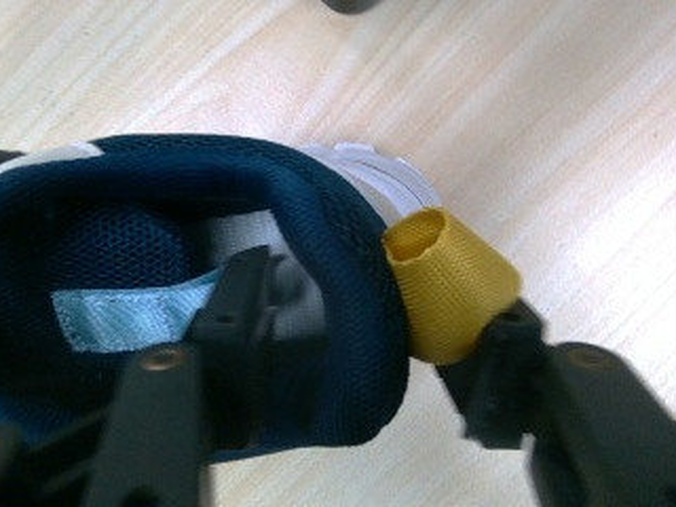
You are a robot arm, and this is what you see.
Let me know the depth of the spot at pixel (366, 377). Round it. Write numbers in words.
nine centimetres
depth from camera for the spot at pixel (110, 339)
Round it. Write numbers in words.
eleven centimetres
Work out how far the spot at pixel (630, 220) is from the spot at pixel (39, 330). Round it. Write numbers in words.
twenty centimetres
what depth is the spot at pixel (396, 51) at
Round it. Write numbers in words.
seventeen centimetres
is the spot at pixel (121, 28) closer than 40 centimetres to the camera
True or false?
true
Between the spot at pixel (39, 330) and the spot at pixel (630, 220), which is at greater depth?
the spot at pixel (630, 220)
